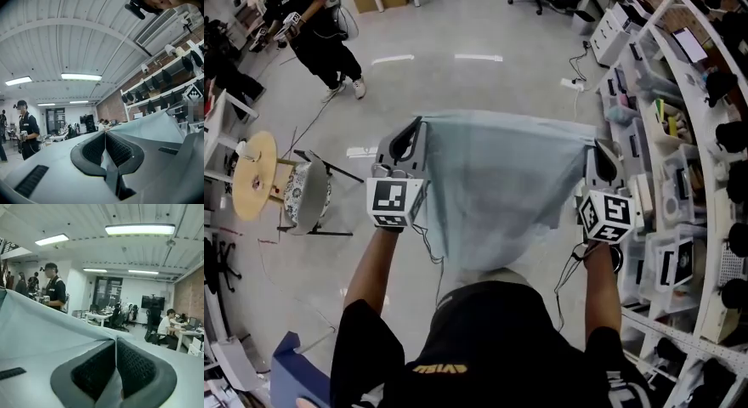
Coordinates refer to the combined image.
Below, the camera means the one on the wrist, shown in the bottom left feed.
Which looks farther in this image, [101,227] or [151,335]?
[151,335]

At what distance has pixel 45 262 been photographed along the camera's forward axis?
4.686 m

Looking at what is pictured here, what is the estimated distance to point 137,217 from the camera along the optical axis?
142.9cm

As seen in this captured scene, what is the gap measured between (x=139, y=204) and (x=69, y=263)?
3864 mm

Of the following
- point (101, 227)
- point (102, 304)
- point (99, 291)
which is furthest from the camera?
point (99, 291)

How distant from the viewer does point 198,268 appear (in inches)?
83.91

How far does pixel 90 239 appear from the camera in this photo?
2.588 metres

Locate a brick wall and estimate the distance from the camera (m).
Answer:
[198, 295], 2.159 m

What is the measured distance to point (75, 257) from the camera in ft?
14.260

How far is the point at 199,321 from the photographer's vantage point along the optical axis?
180.1cm

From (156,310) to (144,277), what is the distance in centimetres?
184.0

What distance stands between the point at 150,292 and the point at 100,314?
9.267 feet

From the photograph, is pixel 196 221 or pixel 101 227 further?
pixel 101 227

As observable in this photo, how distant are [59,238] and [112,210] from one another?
136.0 cm

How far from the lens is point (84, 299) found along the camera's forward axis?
17.751 feet

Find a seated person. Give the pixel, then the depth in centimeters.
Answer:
[166,324], 222.6 centimeters

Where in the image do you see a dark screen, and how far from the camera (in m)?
(152,303), 4.505 m

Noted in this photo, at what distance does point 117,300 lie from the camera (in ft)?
16.249

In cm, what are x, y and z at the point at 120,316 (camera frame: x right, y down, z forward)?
(52.5, 31.9, 302.5)

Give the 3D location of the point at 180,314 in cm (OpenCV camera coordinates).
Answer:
(301.3, 43.2, 333.8)
